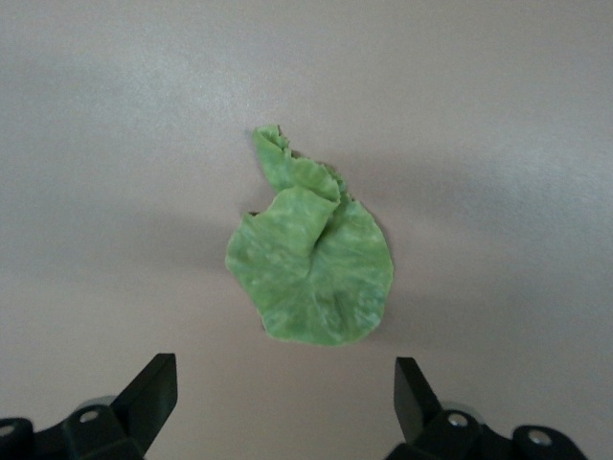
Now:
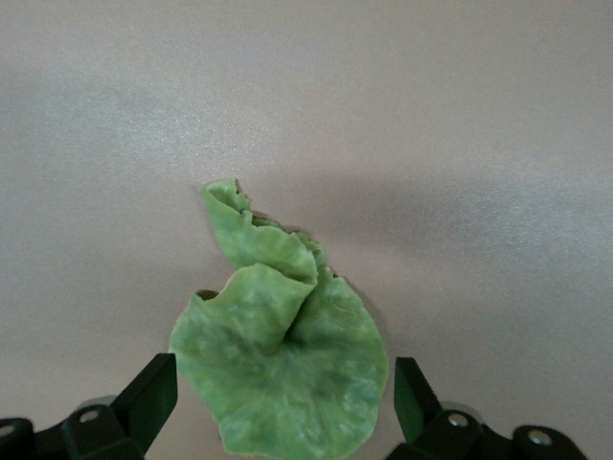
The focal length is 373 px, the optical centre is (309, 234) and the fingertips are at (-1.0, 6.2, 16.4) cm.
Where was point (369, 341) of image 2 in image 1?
[378, 250]
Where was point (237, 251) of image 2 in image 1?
[278, 180]
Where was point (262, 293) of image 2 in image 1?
[299, 209]
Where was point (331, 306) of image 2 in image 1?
[350, 222]
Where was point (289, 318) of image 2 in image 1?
[319, 229]
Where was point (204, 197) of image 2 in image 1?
[254, 138]
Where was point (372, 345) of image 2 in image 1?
[381, 254]
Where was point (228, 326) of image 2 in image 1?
[272, 236]
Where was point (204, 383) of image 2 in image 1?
[252, 283]
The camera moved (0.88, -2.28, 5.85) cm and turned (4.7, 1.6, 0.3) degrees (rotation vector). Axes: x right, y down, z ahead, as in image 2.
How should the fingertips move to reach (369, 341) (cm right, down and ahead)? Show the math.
Match in image 1: (378, 250)
Lens distortion: small
With the camera's turn undone = (378, 250) rotated by (-4.7, -1.6, -0.3) degrees = (368, 280)
Parallax in y = 280 - 341 = -61 px
Pixels from centre = 280 - 234 = 46 px
Depth = (focal length * move down - pixels from centre * move ahead) / parallax = (373 * (-2.28) - 46 * 5.85) / (-61) = (-850.44 - 269.1) / (-61) = -1119.54 / (-61) = 18.4 cm
Right of the camera = (x - centre x) * depth / focal length = (369 - 309) * 18.4 / 373 = 3.0 cm
Down from the camera = (y - centre y) * depth / focal length = (341 - 234) * 18.4 / 373 = 5.3 cm
From the fingertips = (right, down, depth) - fingertips = (3.0, 5.3, 18.4) - (-1.0, 6.2, 16.4) = (4.0, -0.9, 2.0) cm
Between the fingers? no
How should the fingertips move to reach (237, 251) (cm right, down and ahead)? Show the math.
Match in image 1: (278, 180)
Lens distortion: small
With the camera's turn undone = (278, 180) rotated by (-4.7, -1.6, -0.3) degrees = (268, 211)
Parallax in y = 211 - 251 = -40 px
Pixels from centre = 211 - 234 = -23 px
Depth = (focal length * move down - pixels from centre * move ahead) / parallax = (373 * (-2.28) - (-23) * 5.85) / (-40) = (-850.44 - (-134.55)) / (-40) = -715.89 / (-40) = 17.9 cm
Right of the camera = (x - centre x) * depth / focal length = (237 - 309) * 17.9 / 373 = -3.5 cm
Down from the camera = (y - centre y) * depth / focal length = (251 - 234) * 17.9 / 373 = 0.8 cm
From the fingertips = (right, down, depth) - fingertips = (-3.5, 0.8, 17.9) - (-1.0, 6.2, 16.4) = (-2.5, -5.4, 1.5) cm
Between the fingers? no
